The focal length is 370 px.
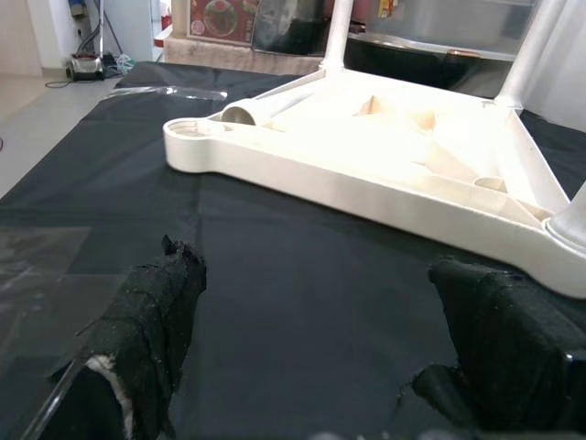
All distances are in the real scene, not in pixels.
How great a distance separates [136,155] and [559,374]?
36.6 centimetres

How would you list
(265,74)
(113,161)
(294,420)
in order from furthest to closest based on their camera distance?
1. (265,74)
2. (113,161)
3. (294,420)

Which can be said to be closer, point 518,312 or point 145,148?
point 518,312

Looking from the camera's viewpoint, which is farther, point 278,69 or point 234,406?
point 278,69

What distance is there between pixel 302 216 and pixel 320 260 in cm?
5.5

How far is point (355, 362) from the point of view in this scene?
18.9 cm

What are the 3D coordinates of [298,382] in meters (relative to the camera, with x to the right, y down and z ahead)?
(0.000, 0.077, 0.176)

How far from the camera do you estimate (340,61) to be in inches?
25.64

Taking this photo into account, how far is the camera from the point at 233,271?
23.7 centimetres

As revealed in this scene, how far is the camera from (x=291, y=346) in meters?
0.193

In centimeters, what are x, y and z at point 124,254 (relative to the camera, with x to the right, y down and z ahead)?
(-11.1, 2.1, 23.8)

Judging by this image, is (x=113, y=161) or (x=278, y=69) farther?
(x=278, y=69)

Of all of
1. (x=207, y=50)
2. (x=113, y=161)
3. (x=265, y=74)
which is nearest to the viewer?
(x=113, y=161)

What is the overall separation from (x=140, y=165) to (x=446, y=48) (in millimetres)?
665

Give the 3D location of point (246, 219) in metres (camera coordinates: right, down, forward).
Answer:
(-0.040, -0.001, 0.289)

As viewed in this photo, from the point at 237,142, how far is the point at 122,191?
105 millimetres

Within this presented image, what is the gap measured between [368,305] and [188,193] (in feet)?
0.572

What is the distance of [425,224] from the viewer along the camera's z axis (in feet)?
0.953

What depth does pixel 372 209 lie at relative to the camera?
30.5 centimetres

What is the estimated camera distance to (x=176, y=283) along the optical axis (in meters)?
0.080

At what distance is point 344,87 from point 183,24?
64.7 centimetres

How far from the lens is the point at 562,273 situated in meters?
0.258

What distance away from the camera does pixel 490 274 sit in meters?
0.082
